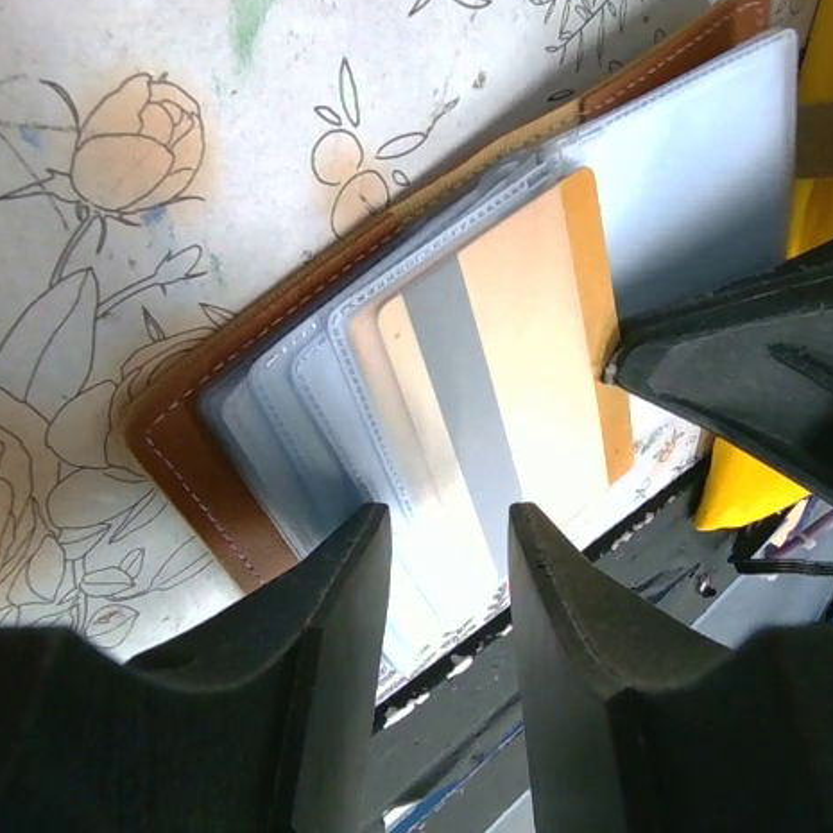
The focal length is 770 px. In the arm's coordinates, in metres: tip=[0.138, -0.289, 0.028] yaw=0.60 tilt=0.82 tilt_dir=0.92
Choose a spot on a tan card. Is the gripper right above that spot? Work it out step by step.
Tan card: pixel (534, 323)
Spot straight below the gripper: (416, 486)
Offset right in the image ≈ 0.031 m
Offset up in the image ≈ 0.026 m
Image right, in the arm's axes = (cos(yaw), sin(yaw)) = (cos(0.60), sin(0.60)) = (0.825, 0.565)
Image up, in the arm's axes = (-sin(yaw), cos(yaw)) = (-0.565, 0.825)
Move = offset right × image right + offset up × image up = 0.031 × (0.825, 0.565) + 0.026 × (-0.565, 0.825) = (0.011, 0.039) m
Goal = tip + move = (0.138, -0.289) + (0.011, 0.039) = (0.149, -0.250) m
Distance to move = √(0.011² + 0.039²) = 0.041 m
Lined up (within 0.02 m)? 0.041 ≥ 0.02, so no
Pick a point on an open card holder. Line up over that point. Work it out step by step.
Open card holder: pixel (185, 445)
Spot straight below the gripper: (416, 486)
Offset right in the image ≈ -0.040 m
Offset up in the image ≈ 0.028 m
Image right, in the arm's axes = (cos(yaw), sin(yaw)) = (cos(0.60), sin(0.60)) = (0.825, 0.565)
Image up, in the arm's axes = (-sin(yaw), cos(yaw)) = (-0.565, 0.825)
Move = offset right × image right + offset up × image up = -0.040 × (0.825, 0.565) + 0.028 × (-0.565, 0.825) = (-0.049, 0.001) m
Goal = tip + move = (0.138, -0.289) + (-0.049, 0.001) = (0.089, -0.288) m
Distance to move = √((-0.049)² + 0.001²) = 0.049 m
Lined up to begin with (within 0.02 m)? 0.049 ≥ 0.02, so no
